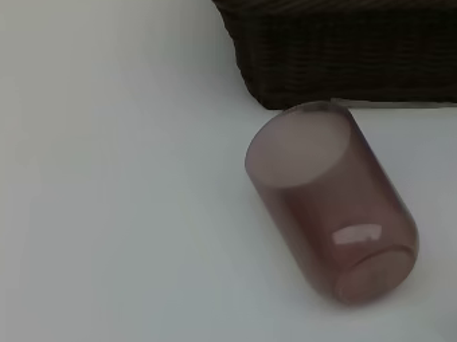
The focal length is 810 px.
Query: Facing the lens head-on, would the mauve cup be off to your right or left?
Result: left
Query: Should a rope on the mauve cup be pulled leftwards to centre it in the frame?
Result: yes
